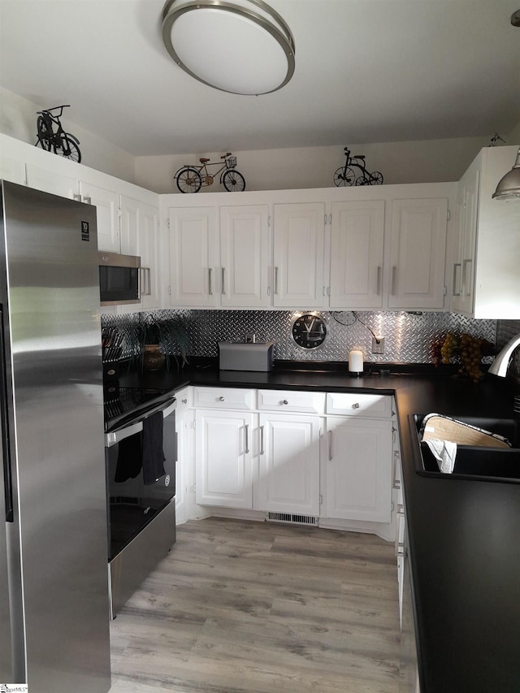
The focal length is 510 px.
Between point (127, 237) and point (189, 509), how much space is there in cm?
181

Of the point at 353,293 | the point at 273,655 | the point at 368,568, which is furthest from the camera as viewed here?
the point at 353,293

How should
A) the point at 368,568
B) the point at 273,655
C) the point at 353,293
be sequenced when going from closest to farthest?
the point at 273,655 → the point at 368,568 → the point at 353,293

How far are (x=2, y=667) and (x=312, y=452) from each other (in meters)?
2.00

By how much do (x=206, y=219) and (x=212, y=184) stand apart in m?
0.40

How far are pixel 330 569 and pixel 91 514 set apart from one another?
1.50 m

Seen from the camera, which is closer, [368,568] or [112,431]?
[112,431]

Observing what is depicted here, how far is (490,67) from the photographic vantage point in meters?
2.29

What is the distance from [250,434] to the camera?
3281 millimetres

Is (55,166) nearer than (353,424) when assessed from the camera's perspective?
Yes

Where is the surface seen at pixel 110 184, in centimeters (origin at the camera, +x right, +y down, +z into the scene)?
(-86, -94, 293)

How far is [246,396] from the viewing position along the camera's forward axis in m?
3.25

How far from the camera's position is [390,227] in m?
3.29

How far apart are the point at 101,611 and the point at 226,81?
2174 millimetres

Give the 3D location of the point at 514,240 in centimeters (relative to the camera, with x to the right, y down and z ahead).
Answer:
(118, -49, 234)

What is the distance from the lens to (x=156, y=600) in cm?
253

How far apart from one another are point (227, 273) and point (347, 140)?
1.22 m

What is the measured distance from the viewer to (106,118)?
2986mm

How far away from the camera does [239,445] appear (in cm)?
331

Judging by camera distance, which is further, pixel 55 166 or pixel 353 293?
pixel 353 293

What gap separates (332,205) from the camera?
3357 millimetres

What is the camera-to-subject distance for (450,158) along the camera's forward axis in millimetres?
3455

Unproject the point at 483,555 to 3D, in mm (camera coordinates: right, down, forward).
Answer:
(498, 465, 1129)
